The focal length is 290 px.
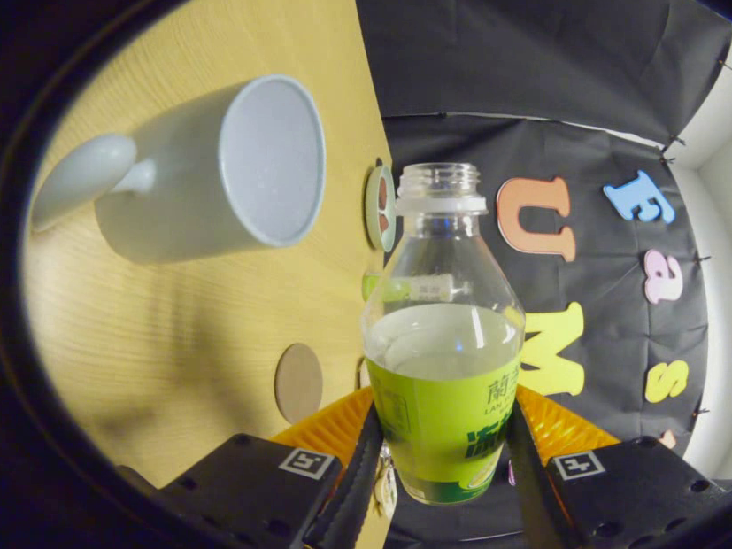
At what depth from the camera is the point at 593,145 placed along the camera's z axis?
0.755 meters

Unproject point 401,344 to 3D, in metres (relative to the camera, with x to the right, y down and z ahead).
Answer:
(0.011, 0.027, 0.094)

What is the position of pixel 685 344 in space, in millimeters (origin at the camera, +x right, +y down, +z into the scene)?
(1219, 352, 537)

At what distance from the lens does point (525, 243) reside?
0.763 metres

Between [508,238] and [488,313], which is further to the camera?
[508,238]

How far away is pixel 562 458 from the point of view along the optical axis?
0.182ft

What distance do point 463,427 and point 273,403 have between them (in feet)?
0.757

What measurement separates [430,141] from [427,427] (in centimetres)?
99.2

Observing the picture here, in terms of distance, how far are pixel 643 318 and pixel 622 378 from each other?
0.876ft

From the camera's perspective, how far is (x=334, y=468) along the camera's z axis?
7.2 cm

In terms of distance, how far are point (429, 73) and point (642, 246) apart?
1069 mm

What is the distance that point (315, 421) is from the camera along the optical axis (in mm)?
111

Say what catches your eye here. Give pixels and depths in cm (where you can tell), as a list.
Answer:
- round coaster (298,383): 31.3 cm
- bottle (443,336): 8.9 cm
- wooden table (166,336)

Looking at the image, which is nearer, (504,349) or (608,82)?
(504,349)

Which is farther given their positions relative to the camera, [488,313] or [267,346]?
[267,346]

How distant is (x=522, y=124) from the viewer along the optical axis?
81.0 centimetres

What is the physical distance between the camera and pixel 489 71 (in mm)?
642

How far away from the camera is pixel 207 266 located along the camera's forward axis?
0.197 metres
